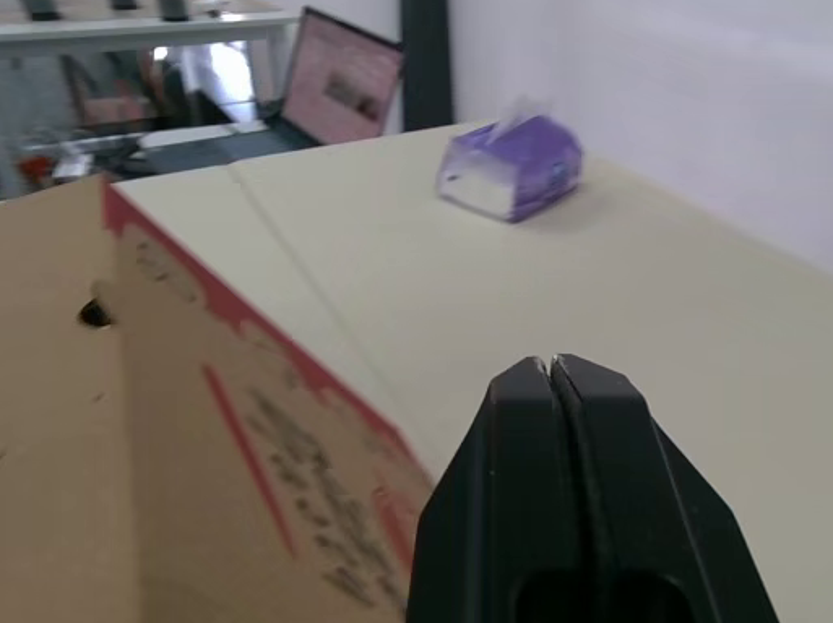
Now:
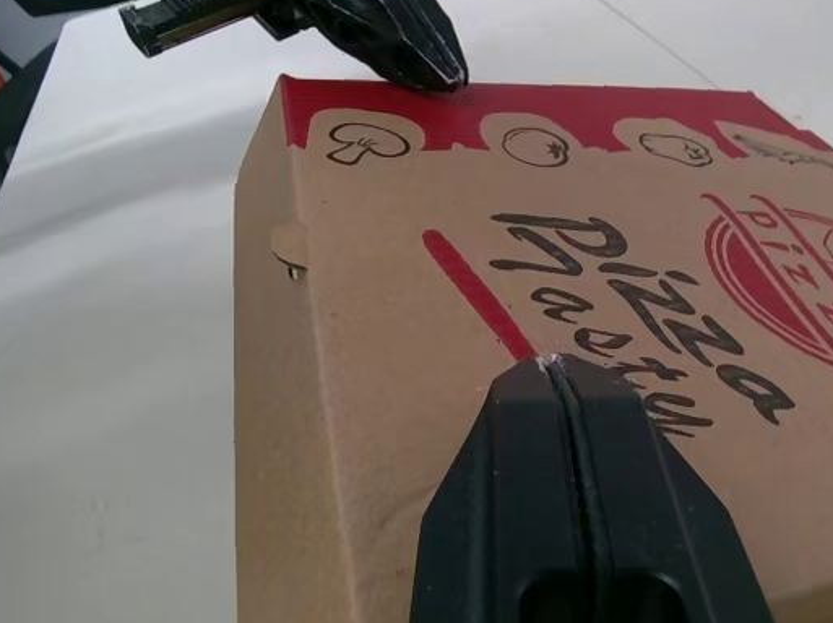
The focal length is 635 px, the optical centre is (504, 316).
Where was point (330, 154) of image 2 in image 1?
moved
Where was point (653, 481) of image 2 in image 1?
on the gripper
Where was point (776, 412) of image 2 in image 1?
out of view
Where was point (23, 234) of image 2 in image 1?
out of view
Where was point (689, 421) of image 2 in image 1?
out of view
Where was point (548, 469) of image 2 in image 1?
on the gripper
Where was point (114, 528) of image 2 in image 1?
out of view
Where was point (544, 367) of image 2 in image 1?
on the gripper
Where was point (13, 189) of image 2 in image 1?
out of view
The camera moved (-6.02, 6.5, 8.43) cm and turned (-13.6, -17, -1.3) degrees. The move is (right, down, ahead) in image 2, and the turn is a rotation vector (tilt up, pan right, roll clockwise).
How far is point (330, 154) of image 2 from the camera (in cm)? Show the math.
Same point in image 1: it moved, so can't triangulate
Depth ≈ 16.2 cm
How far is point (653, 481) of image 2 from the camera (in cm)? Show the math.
Same point in image 1: it moves with the camera, so can't triangulate
Depth ≈ 6.6 cm
